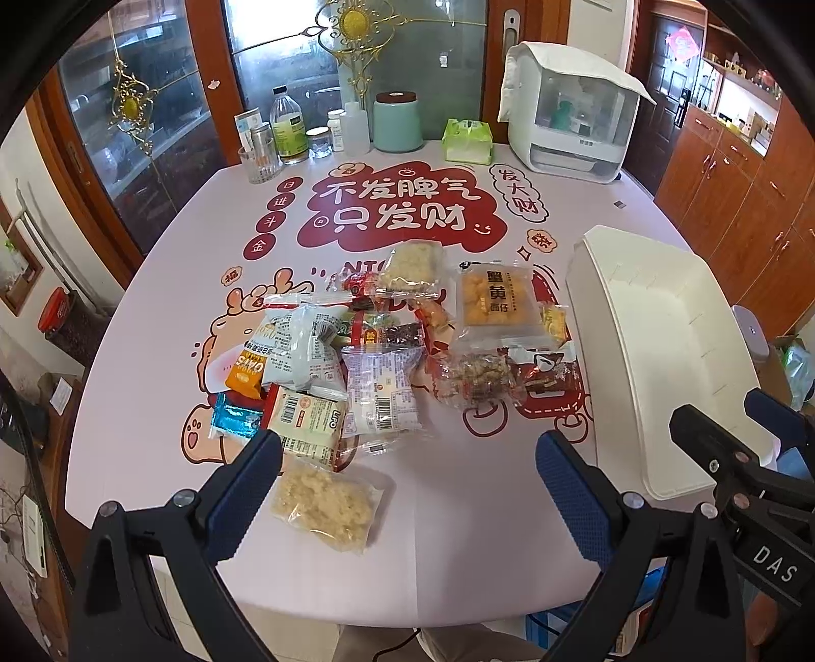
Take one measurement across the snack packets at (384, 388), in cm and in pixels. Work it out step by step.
Real size ~ 5.5 cm
Endpoints: (347, 392), (411, 386)
Size in pixels = sqrt((411 - 347)**2 + (392 - 386)**2) = 64 px
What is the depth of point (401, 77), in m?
0.537
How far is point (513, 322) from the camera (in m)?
0.302
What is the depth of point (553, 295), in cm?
36.8
